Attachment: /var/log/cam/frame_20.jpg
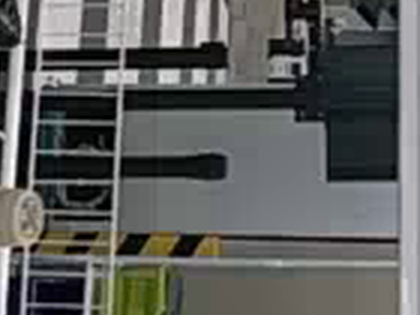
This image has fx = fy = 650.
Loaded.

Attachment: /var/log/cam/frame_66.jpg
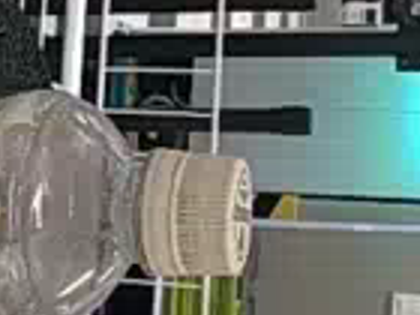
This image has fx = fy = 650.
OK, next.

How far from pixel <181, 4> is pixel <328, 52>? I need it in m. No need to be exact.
0.5 metres
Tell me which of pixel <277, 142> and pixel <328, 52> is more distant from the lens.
Pixel <277, 142>
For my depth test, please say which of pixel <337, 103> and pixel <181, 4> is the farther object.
Pixel <337, 103>
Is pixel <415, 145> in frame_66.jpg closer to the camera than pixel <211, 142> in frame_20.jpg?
Yep
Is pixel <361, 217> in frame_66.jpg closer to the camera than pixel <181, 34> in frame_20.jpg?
Yep
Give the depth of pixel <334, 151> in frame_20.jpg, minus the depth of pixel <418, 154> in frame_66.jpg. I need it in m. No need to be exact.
-0.4 metres
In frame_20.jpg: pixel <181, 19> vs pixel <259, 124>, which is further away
Pixel <181, 19>
